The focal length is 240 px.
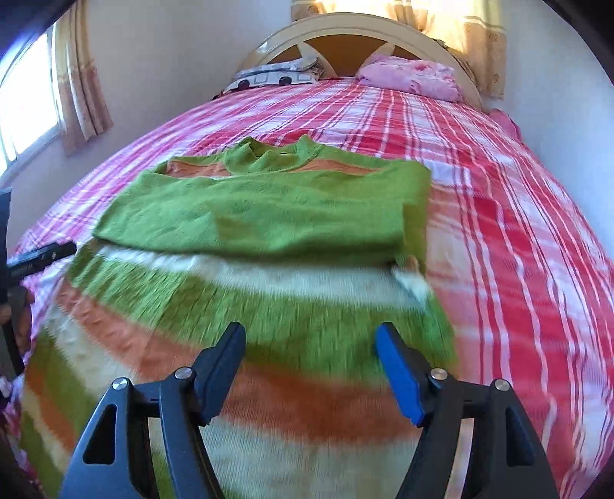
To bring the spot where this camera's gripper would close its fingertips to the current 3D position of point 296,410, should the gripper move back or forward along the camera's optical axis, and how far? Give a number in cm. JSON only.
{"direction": "back", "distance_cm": 3.6}

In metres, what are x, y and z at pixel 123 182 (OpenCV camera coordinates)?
(-0.386, -0.167, 0.352)

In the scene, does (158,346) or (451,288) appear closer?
(158,346)

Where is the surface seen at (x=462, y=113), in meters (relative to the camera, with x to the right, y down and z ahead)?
(0.586, -0.574, 0.617)

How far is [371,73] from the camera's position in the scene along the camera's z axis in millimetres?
909

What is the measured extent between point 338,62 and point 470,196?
1.565 metres

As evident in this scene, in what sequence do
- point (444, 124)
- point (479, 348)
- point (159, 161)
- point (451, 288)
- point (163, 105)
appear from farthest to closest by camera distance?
point (163, 105), point (444, 124), point (159, 161), point (451, 288), point (479, 348)

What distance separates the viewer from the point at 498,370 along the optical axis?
0.094 meters

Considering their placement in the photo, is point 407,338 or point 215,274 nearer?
point 407,338

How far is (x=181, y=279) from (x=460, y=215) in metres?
0.259

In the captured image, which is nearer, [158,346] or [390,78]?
[158,346]

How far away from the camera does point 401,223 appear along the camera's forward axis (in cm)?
13.9

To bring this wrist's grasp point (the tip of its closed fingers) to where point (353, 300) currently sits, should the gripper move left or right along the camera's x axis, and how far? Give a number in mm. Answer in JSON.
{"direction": "right", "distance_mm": 24}

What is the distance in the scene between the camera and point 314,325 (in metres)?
0.122

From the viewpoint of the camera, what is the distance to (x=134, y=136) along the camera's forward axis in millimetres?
1169

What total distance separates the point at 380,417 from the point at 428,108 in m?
0.844

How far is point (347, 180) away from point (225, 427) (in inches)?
9.22

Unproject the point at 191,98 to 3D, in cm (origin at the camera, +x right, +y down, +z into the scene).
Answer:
(-109.3, -153.0, 157.5)

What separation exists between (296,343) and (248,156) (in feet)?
0.913

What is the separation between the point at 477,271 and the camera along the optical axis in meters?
0.152

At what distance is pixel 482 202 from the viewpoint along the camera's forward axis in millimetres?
217

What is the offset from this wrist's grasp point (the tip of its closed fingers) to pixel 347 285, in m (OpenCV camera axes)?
(0.021, -0.023, 0.009)

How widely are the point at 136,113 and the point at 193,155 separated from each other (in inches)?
62.15

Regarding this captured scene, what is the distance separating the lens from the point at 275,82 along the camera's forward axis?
1.078 m

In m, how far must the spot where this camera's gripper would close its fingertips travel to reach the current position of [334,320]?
0.015

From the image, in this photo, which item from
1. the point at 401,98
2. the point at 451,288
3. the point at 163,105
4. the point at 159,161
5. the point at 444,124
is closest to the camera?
the point at 451,288

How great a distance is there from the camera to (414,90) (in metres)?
0.812
